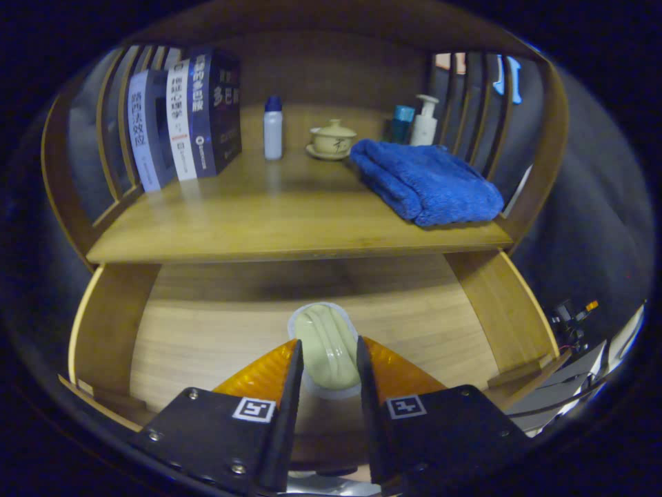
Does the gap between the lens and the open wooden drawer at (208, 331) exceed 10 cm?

yes

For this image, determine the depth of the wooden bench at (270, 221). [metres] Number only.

0.215

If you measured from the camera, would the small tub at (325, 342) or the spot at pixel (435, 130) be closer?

small tub at (325, 342)

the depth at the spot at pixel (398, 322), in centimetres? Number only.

26.2

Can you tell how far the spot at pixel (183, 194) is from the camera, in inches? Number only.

10.1

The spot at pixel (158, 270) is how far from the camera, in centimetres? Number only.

28.1

